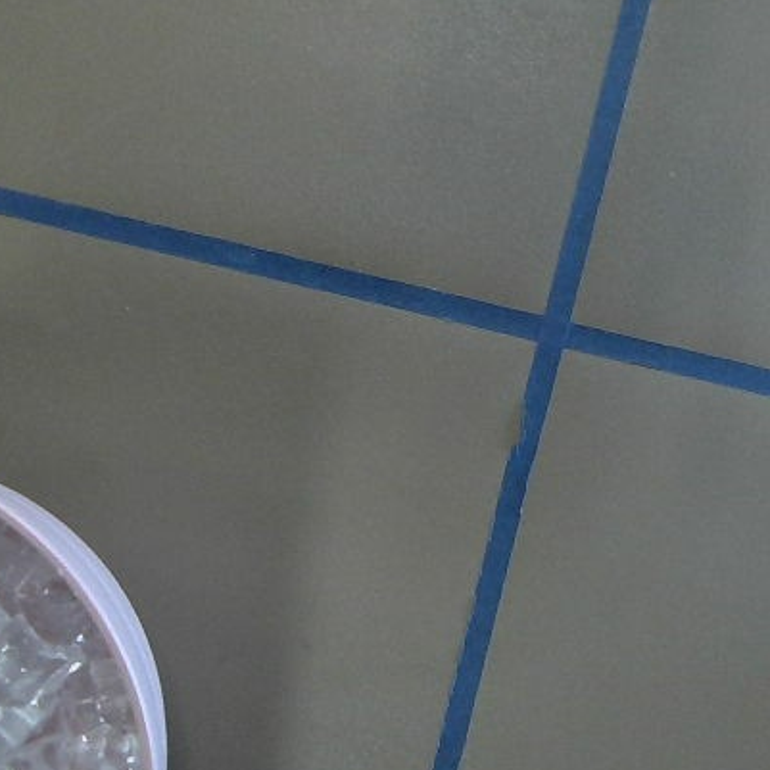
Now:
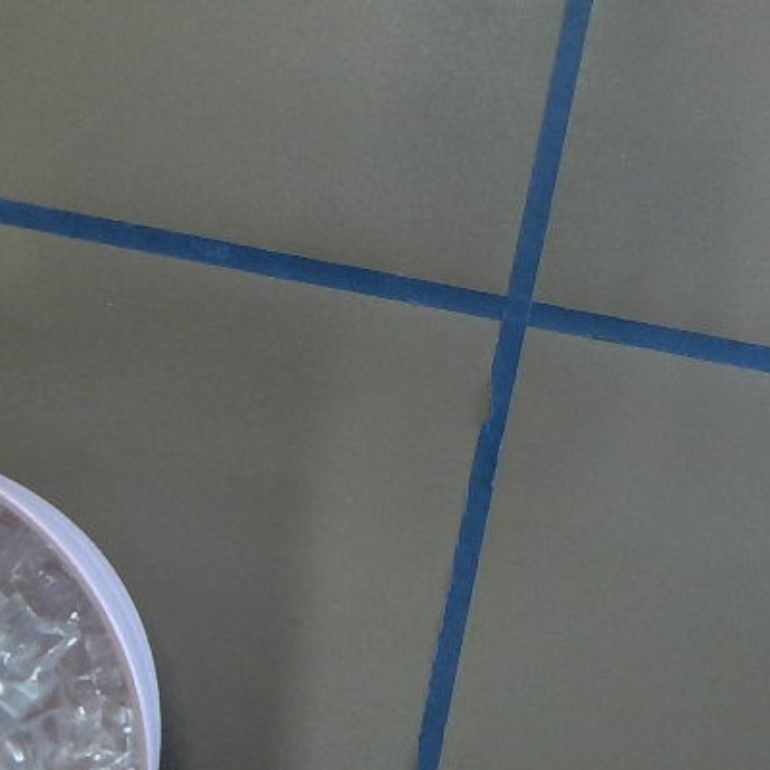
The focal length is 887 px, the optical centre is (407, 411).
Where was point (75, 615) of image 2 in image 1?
[81, 638]
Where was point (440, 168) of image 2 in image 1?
[480, 178]
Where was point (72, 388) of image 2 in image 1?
[83, 394]
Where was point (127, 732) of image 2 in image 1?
[131, 762]
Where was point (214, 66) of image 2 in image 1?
[246, 61]
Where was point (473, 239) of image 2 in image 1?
[511, 254]
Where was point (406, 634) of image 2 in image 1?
[423, 665]
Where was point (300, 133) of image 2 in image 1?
[334, 135]
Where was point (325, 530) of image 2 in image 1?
[343, 553]
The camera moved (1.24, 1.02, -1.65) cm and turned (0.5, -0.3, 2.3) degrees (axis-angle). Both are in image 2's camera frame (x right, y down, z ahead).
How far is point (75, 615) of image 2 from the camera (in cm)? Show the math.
Same point in image 1: (81, 638)
Lens distortion: small
With the camera's turn undone = (81, 638) rotated by (-0.5, 0.3, -2.3) degrees = (95, 659)
Shift in y = 659 − 615 = 44 px
Pixels from centre = 659 − 411 = 248 px
Depth = (focal length × move down − pixels from centre × move ahead) ÷ shift = (887 × 1.02 − 248 × (-1.65)) ÷ 44 = (904.74 − (-409.2)) ÷ 44 = 1313.94 ÷ 44 = 29.9 cm
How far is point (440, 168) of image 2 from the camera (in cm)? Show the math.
Same point in image 1: (480, 178)
Lens distortion: small
With the camera's turn undone = (480, 178) rotated by (-0.5, 0.3, -2.3) degrees = (475, 183)
Shift in x = 475 − 440 = 35 px
Pixels from centre = 475 − 407 = 68 px
Depth = (focal length × move right − pixels from centre × move ahead) ÷ shift = (887 × 1.24 − 68 × (-1.65)) ÷ 35 = (1099.88 − (-112.2)) ÷ 35 = 1212.08 ÷ 35 = 34.6 cm
